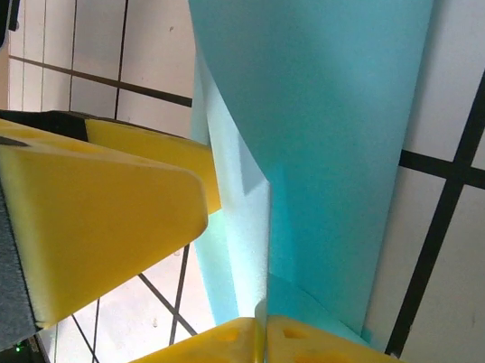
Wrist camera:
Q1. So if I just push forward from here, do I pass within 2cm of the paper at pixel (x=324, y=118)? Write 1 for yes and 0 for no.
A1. 0

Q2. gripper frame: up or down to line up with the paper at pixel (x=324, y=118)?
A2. up

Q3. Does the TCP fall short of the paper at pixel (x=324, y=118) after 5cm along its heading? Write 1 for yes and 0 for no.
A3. 0

